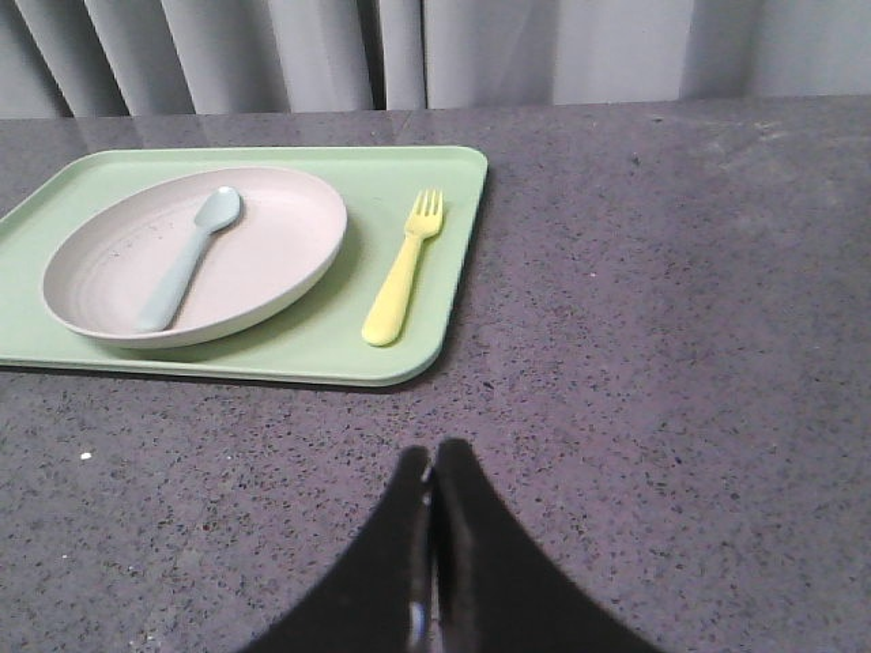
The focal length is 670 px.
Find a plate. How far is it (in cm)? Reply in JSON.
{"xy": [261, 264], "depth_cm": 45.7}
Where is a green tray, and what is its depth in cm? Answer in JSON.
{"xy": [313, 343], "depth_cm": 39.1}
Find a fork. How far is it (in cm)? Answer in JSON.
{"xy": [385, 319], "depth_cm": 39.0}
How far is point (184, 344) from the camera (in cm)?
37.8
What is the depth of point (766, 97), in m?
0.598
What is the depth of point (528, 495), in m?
0.299
